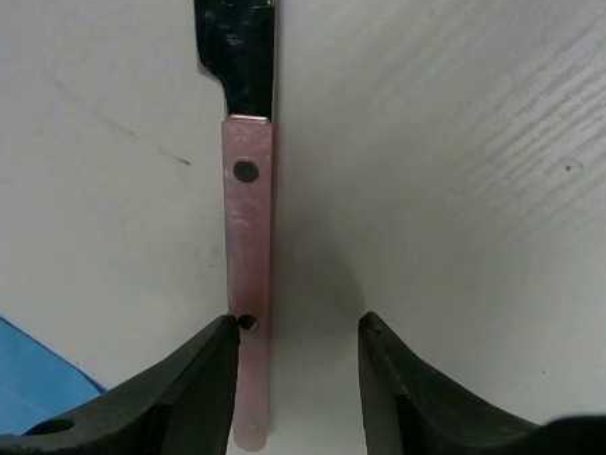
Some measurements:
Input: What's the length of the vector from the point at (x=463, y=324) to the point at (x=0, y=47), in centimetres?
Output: 14
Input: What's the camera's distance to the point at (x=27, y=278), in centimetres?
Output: 17
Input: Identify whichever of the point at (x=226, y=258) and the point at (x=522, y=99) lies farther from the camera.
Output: point at (x=226, y=258)
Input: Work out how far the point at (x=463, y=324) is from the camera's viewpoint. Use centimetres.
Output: 15
